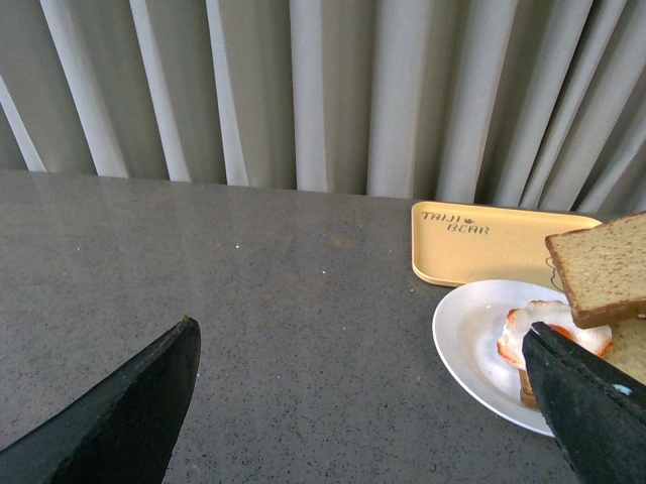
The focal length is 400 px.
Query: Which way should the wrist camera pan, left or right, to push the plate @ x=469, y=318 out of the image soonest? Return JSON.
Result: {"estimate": "left"}
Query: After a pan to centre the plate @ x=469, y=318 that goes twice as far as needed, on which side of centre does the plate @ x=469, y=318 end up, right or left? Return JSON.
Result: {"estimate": "left"}
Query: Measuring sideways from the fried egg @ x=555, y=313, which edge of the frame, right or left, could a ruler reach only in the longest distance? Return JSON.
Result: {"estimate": "left"}
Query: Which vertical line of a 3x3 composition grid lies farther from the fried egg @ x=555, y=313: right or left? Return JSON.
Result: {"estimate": "left"}
